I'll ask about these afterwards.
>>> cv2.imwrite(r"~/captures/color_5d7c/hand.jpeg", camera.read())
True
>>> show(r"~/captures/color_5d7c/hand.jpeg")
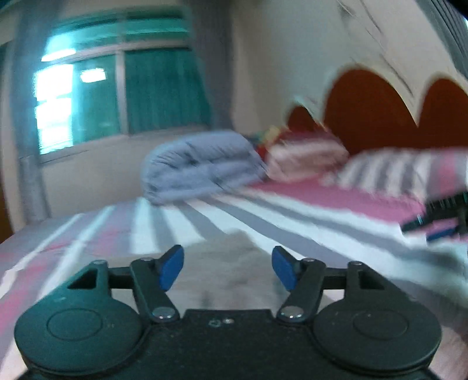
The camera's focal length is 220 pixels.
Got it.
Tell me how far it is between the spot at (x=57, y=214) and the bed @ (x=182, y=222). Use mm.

Around 1429 mm.

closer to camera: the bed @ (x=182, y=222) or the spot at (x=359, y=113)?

The bed @ (x=182, y=222).

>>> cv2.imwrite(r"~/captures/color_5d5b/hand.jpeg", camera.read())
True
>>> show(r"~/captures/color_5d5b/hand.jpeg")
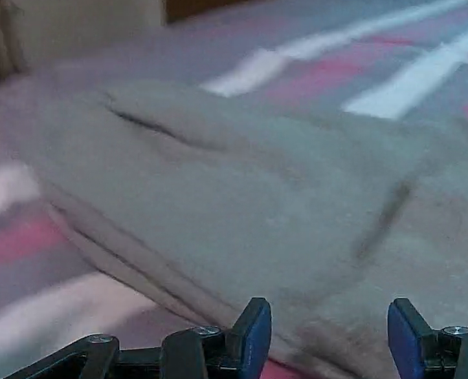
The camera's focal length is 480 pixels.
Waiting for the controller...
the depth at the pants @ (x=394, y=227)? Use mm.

Around 231 mm.

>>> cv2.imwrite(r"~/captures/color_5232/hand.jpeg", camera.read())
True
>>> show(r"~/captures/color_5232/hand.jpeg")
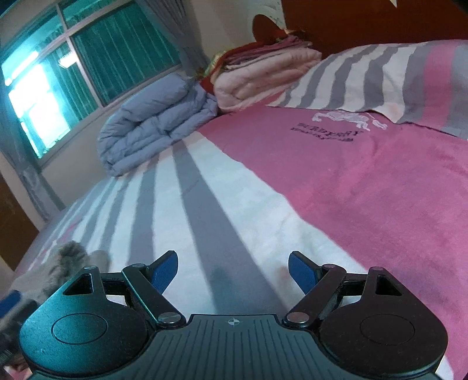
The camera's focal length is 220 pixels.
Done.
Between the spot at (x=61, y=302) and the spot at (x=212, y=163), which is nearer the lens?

The spot at (x=61, y=302).

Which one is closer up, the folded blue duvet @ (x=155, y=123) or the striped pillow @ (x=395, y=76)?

The striped pillow.

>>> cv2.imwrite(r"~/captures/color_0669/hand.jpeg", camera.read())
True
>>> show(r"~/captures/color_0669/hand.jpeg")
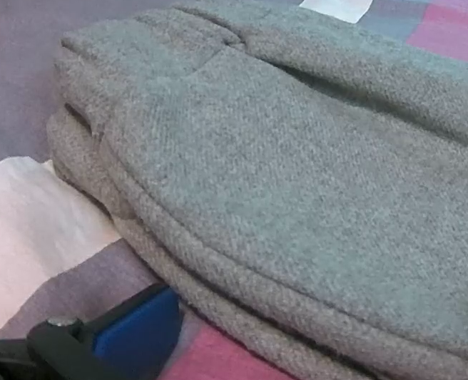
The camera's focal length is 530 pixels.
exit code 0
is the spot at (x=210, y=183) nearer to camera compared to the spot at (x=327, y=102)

Yes.

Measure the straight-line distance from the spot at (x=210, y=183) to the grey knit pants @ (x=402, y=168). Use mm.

Around 72 mm.

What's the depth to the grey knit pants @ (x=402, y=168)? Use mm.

Around 181 mm.

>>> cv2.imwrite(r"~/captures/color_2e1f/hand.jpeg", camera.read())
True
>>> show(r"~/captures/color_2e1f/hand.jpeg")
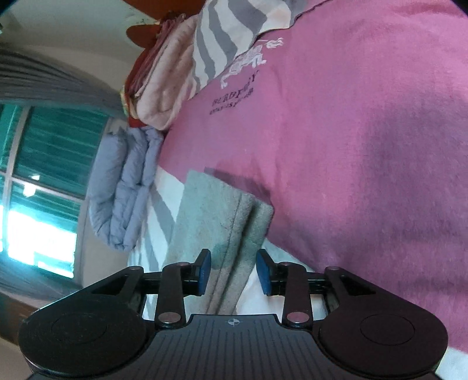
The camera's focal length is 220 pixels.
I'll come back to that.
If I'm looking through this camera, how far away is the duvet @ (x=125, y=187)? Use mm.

Around 799 mm.

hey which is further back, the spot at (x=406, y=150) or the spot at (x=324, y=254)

The spot at (x=324, y=254).

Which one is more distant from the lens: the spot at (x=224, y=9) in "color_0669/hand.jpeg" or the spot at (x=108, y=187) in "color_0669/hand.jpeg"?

The spot at (x=224, y=9) in "color_0669/hand.jpeg".

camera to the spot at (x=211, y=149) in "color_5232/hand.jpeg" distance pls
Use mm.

Around 504 mm.

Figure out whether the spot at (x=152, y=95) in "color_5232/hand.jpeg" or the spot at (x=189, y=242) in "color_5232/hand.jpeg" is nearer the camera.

The spot at (x=189, y=242) in "color_5232/hand.jpeg".

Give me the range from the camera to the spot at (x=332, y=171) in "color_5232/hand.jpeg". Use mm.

Around 241 mm.

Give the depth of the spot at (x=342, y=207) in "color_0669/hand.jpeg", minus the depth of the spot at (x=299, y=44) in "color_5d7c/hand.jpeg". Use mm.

-1089 mm.

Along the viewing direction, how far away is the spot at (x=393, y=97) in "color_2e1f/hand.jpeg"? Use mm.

Around 79 mm.

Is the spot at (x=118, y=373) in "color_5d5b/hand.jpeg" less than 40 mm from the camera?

No.

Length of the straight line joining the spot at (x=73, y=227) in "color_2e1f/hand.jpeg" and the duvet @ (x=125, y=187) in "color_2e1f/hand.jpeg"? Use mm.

Around 2629 mm.

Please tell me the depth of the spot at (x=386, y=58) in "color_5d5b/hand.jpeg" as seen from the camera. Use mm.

Around 538 mm.

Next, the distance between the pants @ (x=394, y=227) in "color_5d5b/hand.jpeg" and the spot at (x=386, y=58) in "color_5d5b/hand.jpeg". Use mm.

Around 367 mm.

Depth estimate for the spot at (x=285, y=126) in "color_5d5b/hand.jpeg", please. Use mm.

Around 338 mm.

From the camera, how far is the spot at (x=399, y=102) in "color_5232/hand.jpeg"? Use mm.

Around 266 mm.

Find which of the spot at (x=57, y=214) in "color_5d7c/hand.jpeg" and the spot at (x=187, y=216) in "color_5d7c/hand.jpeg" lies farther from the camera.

The spot at (x=57, y=214) in "color_5d7c/hand.jpeg".

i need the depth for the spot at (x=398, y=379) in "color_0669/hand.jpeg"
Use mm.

Around 117 mm.

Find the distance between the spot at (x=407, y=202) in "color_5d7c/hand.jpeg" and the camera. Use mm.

Around 421 mm.

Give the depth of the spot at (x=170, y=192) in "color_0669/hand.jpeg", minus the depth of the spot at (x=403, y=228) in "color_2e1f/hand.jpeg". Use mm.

79 mm.

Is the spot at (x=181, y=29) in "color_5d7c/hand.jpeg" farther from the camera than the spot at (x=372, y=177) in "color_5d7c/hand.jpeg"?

Yes.

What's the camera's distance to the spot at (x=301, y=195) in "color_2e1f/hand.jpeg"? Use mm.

Around 127 mm.

